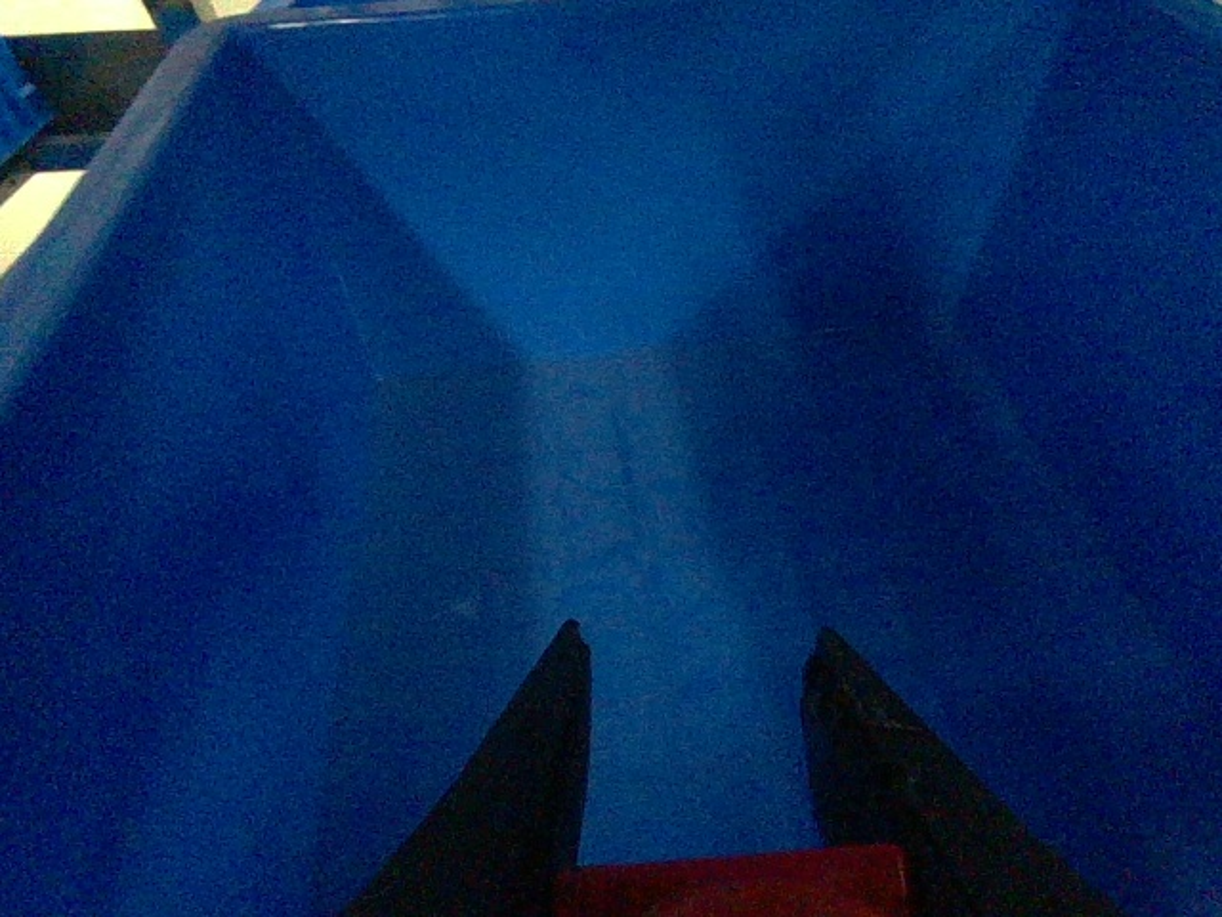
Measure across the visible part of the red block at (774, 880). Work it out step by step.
True size ≈ 3.4 cm
Edges: (558, 880), (909, 880)
Size in pixels = 909 − 558 = 351 px
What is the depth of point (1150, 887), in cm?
23.5
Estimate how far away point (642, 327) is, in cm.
39.7
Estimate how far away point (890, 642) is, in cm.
29.1
